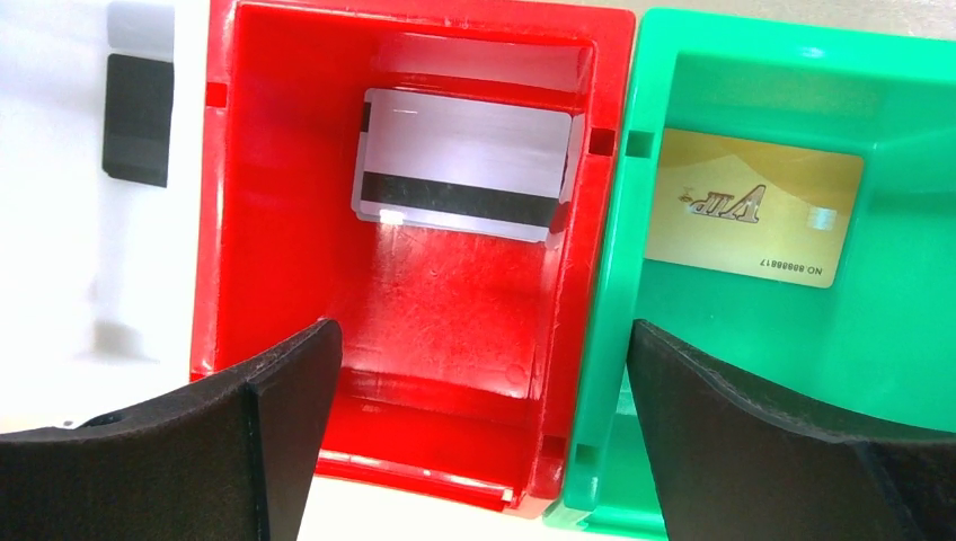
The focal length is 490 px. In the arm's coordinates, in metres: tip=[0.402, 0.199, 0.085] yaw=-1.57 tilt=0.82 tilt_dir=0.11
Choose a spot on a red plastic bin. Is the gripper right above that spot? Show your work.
Red plastic bin: at (459, 307)
Where the gripper would land: (500, 302)
Gap right in the picture ≈ -0.018 m
Gap up in the picture ≈ -0.002 m
Picture right, in the arm's axes = (cos(yaw), sin(yaw)) = (cos(-1.57), sin(-1.57)) = (0.001, -1.000)
Picture up, in the arm's axes = (-sin(yaw), cos(yaw)) = (1.000, 0.001)
Move = gap right × picture right + gap up × picture up = -0.018 × (0.001, -1.000) + (-0.002) × (1.000, 0.001) = (-0.002, 0.018) m
New position = tip + move = (0.402, 0.199) + (-0.002, 0.018) = (0.400, 0.217) m
Distance to move = √((-0.002)² + 0.018²) = 0.018 m
Lined up (within 0.02 m)? 0.018 < 0.02, so yes
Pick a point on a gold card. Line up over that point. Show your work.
Gold card: at (754, 197)
Where the gripper would land: (500, 302)
Gap right in the picture ≈ 0.104 m
Gap up in the picture ≈ 0.045 m
Picture right, in the arm's axes = (cos(yaw), sin(yaw)) = (cos(-1.57), sin(-1.57)) = (0.001, -1.000)
Picture up, in the arm's axes = (-sin(yaw), cos(yaw)) = (1.000, 0.001)
Move = gap right × picture right + gap up × picture up = 0.104 × (0.001, -1.000) + 0.045 × (1.000, 0.001) = (0.045, -0.104) m
New position = tip + move = (0.402, 0.199) + (0.045, -0.104) = (0.447, 0.095) m
Distance to move = √(0.045² + (-0.104)²) = 0.113 m
Already lined up (within 0.02 m)? 0.113 ≥ 0.02, so no
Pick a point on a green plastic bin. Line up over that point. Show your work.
Green plastic bin: at (821, 89)
Where the gripper would land: (500, 302)
Gap right in the picture ≈ 0.098 m
Gap up in the picture ≈ 0.071 m
Picture right, in the arm's axes = (cos(yaw), sin(yaw)) = (cos(-1.57), sin(-1.57)) = (0.001, -1.000)
Picture up, in the arm's axes = (-sin(yaw), cos(yaw)) = (1.000, 0.001)
Move = gap right × picture right + gap up × picture up = 0.098 × (0.001, -1.000) + 0.071 × (1.000, 0.001) = (0.071, -0.098) m
New position = tip + move = (0.402, 0.199) + (0.071, -0.098) = (0.473, 0.101) m
Distance to move = √(0.071² + (-0.098)²) = 0.121 m
Already lined up (within 0.02 m)? 0.121 ≥ 0.02, so no
